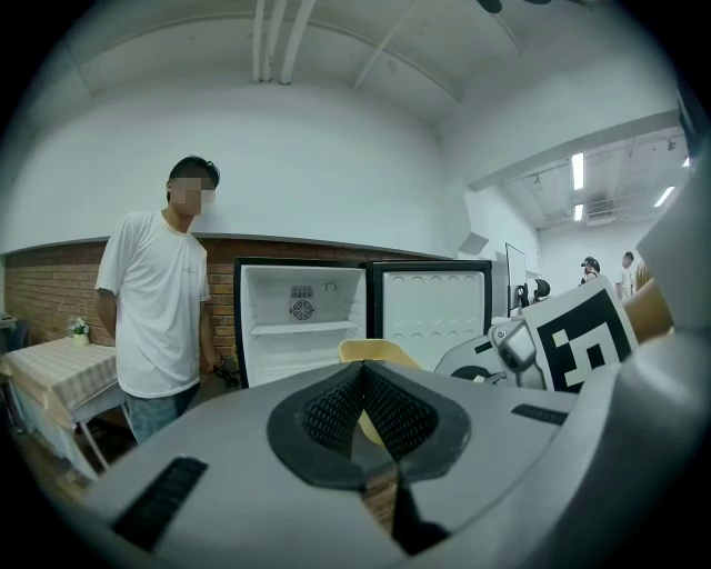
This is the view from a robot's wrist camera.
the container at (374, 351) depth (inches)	10
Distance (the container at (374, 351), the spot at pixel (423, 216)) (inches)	55
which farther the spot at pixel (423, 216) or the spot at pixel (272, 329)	spot at pixel (423, 216)
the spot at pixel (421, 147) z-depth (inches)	56
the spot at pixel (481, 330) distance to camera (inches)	19
